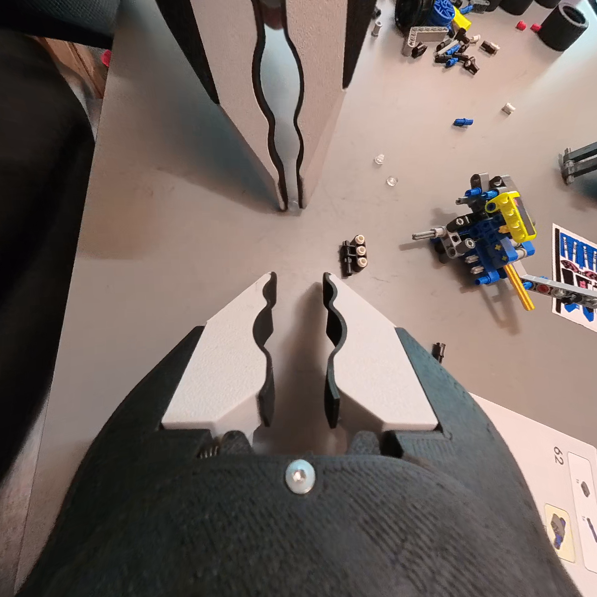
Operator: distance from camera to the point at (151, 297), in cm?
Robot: 13.9 centimeters
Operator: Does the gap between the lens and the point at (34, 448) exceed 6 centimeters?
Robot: Yes
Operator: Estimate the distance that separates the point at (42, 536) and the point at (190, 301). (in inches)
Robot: 4.4 inches
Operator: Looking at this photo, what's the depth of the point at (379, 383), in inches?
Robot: 2.9 inches
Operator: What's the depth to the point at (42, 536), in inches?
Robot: 4.1 inches
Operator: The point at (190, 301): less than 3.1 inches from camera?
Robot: No
